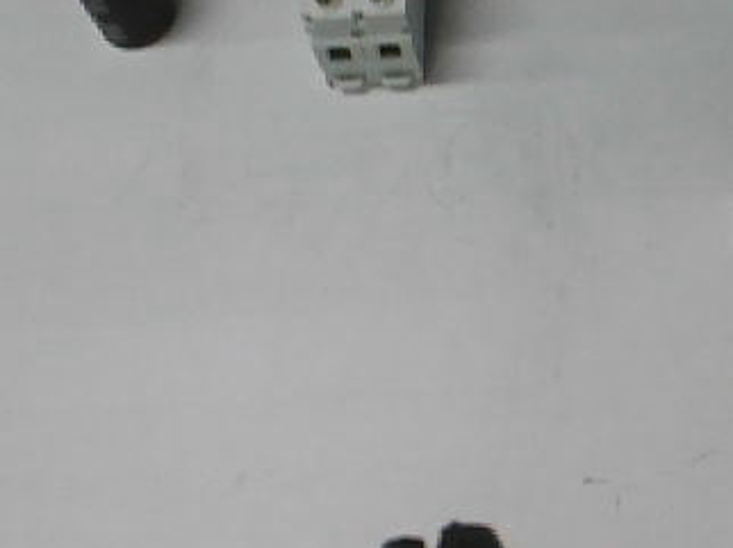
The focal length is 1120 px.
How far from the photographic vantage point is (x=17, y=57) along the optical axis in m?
0.442

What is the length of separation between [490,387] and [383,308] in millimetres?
45

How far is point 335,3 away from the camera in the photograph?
0.372m

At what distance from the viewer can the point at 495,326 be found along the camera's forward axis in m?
0.355

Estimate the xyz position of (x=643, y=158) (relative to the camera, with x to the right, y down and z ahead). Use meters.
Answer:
(0.093, -0.039, 0.372)

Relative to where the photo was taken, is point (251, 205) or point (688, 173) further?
point (251, 205)

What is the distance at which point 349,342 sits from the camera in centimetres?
36.2

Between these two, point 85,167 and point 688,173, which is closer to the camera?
point 688,173

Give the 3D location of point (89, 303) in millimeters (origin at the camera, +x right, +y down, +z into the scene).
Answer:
(-93, 10, 387)

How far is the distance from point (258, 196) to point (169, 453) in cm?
9.5

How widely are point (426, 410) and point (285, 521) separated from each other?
0.055 metres

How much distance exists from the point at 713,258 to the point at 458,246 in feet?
0.269

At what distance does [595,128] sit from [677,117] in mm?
28

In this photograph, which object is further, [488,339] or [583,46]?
[583,46]

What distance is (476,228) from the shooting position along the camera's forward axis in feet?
1.221

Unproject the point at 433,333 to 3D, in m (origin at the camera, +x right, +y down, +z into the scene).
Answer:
(0.022, 0.019, 0.358)

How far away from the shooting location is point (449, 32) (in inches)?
16.16

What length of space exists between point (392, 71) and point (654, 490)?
170 mm

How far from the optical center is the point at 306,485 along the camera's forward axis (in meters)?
0.343

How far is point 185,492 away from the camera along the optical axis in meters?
0.349

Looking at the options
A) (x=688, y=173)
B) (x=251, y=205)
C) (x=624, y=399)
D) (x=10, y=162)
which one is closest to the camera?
(x=624, y=399)

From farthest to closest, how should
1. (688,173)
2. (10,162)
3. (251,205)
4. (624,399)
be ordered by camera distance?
(10,162) → (251,205) → (688,173) → (624,399)

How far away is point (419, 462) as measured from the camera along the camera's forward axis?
0.339 m
